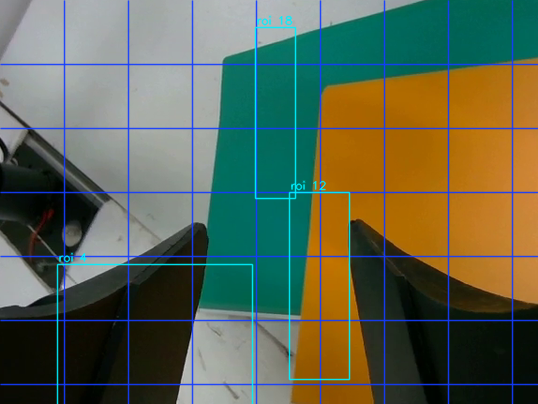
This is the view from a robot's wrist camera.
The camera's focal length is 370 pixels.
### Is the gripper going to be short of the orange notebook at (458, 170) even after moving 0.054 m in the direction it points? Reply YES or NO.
YES

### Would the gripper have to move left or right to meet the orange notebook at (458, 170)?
Hmm, right.

